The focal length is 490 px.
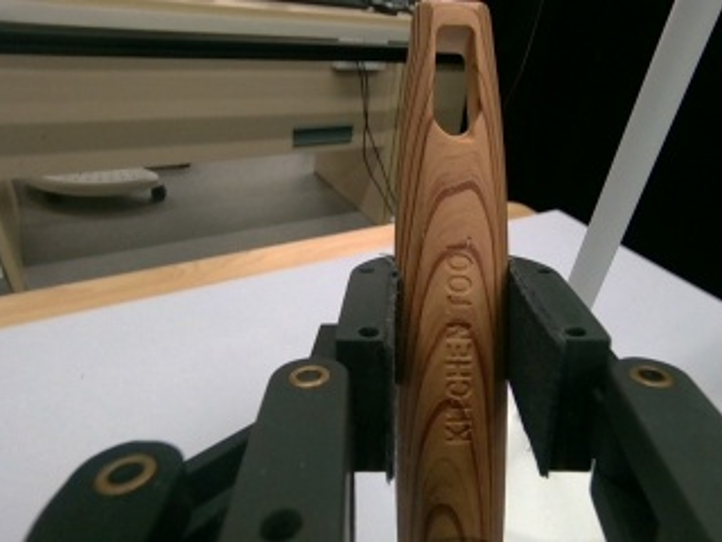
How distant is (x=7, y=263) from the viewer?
4.338ft

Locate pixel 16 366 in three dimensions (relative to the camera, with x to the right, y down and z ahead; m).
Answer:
(-0.238, 0.067, 0.355)

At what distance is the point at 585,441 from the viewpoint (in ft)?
0.249

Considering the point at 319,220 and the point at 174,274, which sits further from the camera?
the point at 319,220

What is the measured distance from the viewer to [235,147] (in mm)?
1470

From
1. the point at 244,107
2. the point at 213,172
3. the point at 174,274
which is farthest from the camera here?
the point at 213,172

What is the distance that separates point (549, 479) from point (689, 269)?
3.380ft

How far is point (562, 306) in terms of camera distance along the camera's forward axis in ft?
0.270

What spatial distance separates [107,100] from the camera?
125.8 centimetres

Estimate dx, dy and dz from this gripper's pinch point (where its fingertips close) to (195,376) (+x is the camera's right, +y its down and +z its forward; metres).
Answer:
(-0.138, 0.069, 0.250)

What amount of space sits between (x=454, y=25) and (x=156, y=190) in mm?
1996

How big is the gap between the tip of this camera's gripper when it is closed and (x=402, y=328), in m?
0.020

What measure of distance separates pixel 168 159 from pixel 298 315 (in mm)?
1136

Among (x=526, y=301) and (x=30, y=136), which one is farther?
(x=30, y=136)

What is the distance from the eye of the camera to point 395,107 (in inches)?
64.10

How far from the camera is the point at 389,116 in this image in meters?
1.635

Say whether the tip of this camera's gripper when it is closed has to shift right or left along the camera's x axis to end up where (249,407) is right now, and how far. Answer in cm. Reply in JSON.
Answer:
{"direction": "left", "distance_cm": 9.5}

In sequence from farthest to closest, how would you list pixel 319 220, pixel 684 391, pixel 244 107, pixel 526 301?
pixel 319 220 → pixel 244 107 → pixel 526 301 → pixel 684 391

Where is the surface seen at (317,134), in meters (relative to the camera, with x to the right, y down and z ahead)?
(-0.137, -0.433, 1.563)

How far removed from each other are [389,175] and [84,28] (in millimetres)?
979

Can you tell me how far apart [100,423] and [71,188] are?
1.664m

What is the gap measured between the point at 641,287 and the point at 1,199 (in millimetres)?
1556

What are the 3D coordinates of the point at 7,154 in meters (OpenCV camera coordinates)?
(-0.842, -0.278, 1.225)

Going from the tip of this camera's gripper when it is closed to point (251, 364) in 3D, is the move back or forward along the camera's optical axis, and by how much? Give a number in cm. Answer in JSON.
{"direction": "forward", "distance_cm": 26.5}

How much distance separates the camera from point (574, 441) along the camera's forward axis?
76 millimetres

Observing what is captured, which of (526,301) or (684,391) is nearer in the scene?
(684,391)

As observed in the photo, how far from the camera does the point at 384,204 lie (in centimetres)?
179.8
